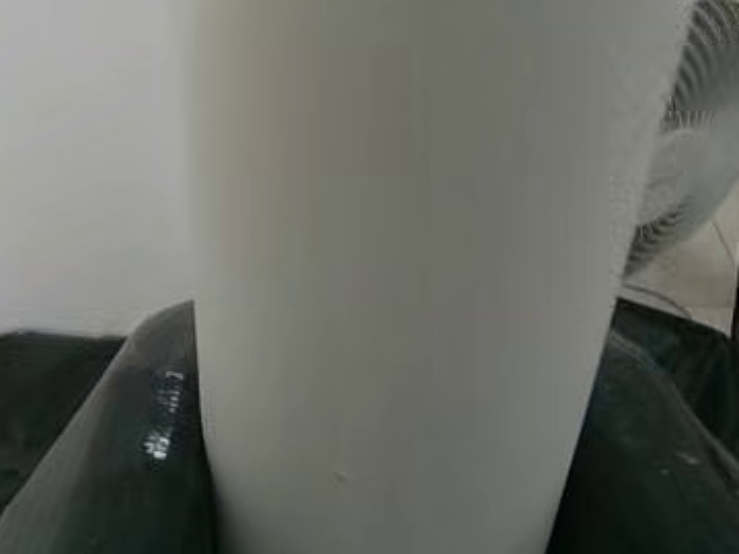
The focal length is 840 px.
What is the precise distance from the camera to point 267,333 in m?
0.06

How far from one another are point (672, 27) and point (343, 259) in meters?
0.03

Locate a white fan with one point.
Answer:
[701, 109]

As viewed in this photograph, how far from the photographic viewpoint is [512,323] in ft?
0.18

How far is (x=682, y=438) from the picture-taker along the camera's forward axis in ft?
0.21

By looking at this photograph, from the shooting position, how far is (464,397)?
0.06 m

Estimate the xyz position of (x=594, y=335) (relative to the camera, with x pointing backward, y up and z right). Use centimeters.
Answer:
(-6.2, -0.4, 1.6)

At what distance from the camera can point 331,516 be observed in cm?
6.1

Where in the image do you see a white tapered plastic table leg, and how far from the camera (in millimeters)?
(446, 253), 54 millimeters

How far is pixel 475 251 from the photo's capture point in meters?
0.05

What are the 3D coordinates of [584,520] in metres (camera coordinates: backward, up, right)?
(-0.066, -0.019, 0.016)

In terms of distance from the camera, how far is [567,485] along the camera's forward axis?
69mm

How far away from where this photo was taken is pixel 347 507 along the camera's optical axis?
0.06 metres

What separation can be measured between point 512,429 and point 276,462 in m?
0.02
